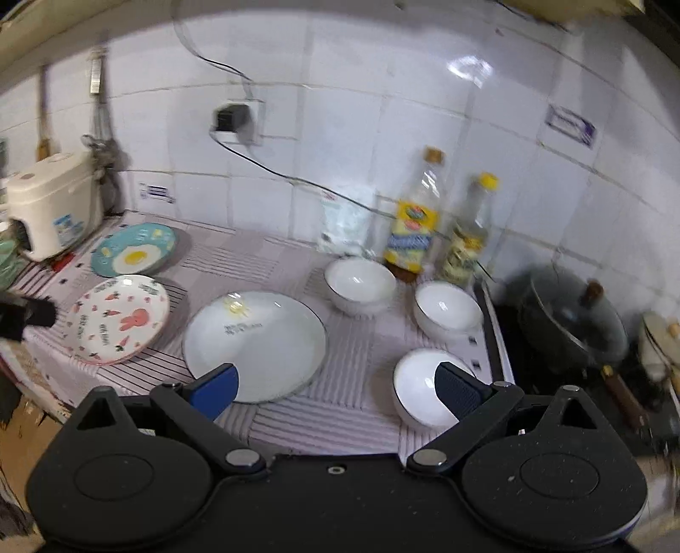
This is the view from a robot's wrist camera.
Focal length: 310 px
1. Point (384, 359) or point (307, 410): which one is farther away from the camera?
Point (384, 359)
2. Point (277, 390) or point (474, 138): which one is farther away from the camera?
Point (474, 138)
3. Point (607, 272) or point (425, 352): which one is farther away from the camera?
Point (607, 272)
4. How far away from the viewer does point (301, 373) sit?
0.410 m
